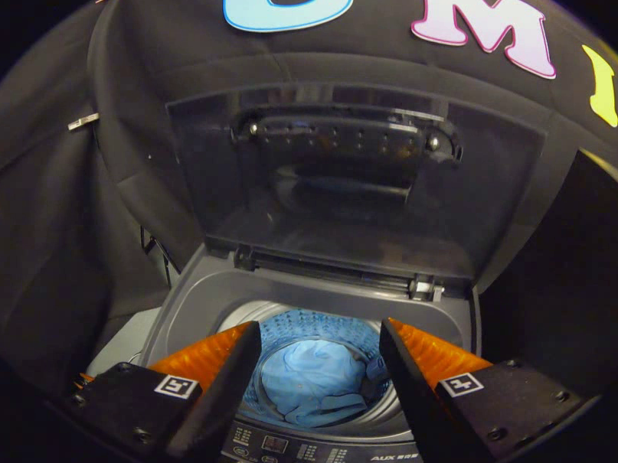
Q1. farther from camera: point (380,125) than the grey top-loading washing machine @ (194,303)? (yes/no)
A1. No.

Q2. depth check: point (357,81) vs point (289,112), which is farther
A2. Point (357,81).

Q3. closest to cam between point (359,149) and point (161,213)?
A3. Point (359,149).

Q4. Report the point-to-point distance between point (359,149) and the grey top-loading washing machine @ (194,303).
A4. 10.9 in.

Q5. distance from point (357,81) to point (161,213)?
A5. 30.6 in.

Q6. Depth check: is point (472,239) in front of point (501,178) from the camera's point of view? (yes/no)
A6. No.

